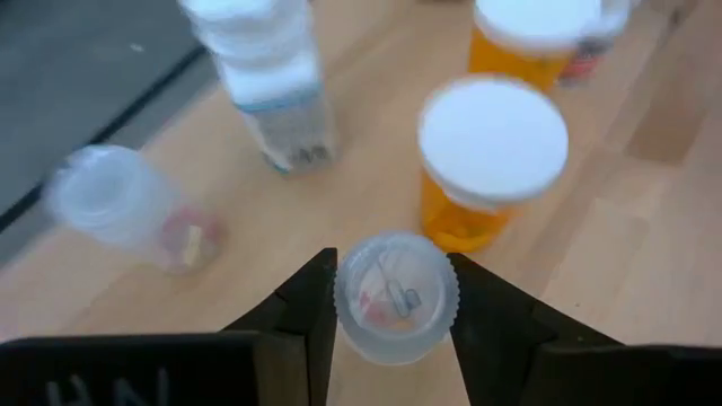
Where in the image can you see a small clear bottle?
(395, 296)

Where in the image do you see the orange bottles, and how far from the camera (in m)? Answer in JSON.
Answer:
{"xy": [491, 159], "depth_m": 0.111}

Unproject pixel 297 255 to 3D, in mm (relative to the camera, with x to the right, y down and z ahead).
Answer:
(-31, 22, 170)

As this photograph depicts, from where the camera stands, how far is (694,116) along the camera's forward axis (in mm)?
350

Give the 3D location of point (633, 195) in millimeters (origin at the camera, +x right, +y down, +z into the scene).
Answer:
(242, -10, 325)

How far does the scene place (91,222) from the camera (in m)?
0.118

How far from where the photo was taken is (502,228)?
162mm

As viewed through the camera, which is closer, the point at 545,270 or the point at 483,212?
the point at 483,212

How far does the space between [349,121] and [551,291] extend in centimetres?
22.5

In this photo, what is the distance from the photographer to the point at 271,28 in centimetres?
12.1

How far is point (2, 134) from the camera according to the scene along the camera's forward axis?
1175mm

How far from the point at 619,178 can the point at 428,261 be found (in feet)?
1.041

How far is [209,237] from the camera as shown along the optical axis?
0.574 feet

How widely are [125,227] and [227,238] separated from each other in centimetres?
5.4

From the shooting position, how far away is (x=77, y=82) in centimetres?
126.4

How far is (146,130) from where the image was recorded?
116.8 centimetres

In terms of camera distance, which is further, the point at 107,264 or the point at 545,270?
the point at 545,270

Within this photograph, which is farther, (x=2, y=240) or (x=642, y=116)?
(x=2, y=240)

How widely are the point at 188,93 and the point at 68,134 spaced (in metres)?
0.396
